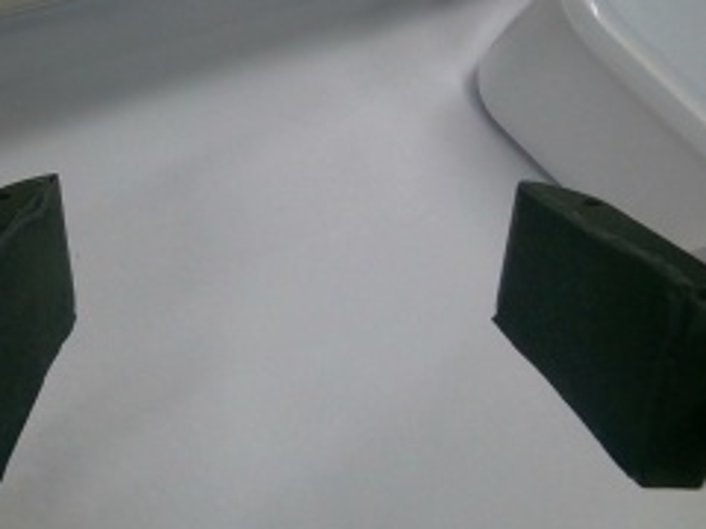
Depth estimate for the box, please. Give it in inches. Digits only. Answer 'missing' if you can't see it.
9.2
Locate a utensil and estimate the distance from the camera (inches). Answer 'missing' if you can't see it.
missing
